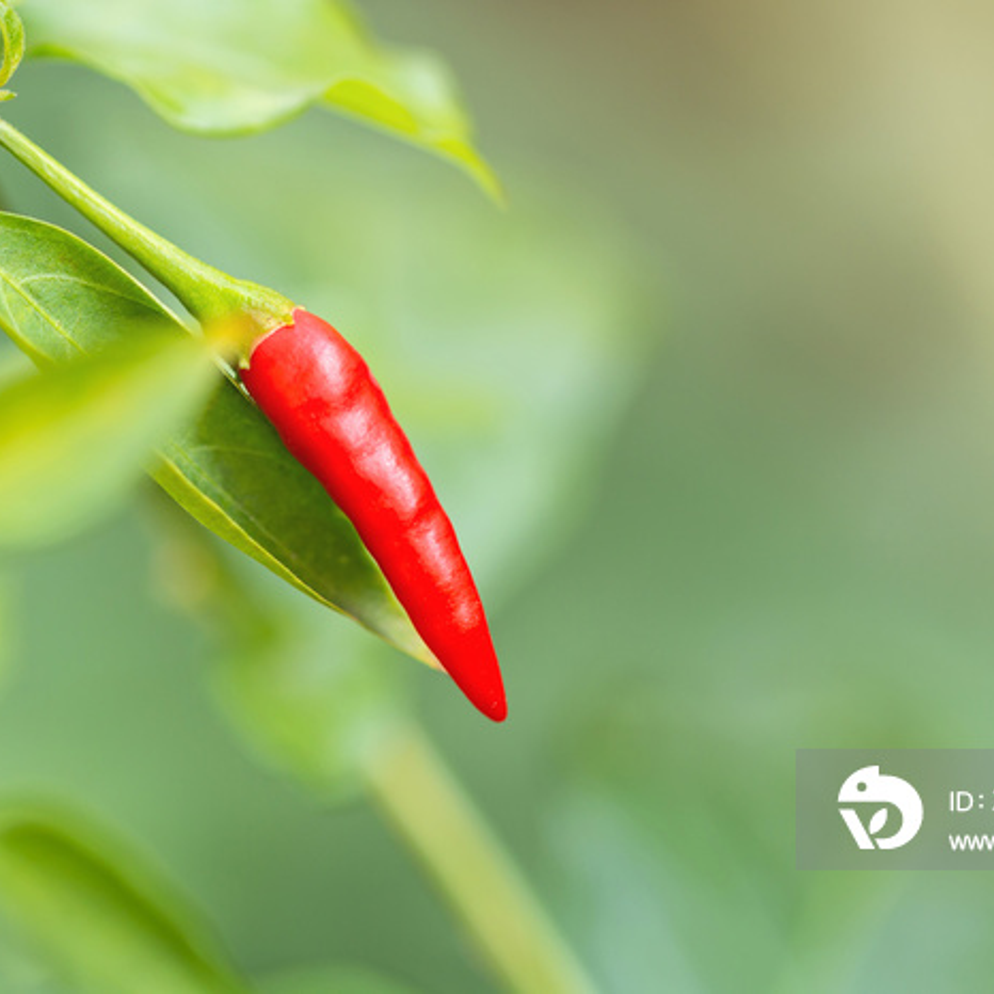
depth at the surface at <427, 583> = 0.159 m.
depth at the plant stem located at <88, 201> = 0.155 m.
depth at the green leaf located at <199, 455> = 0.155 m.
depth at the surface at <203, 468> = 0.155 m.
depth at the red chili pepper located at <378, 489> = 0.158 m.
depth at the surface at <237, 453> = 0.157 m.
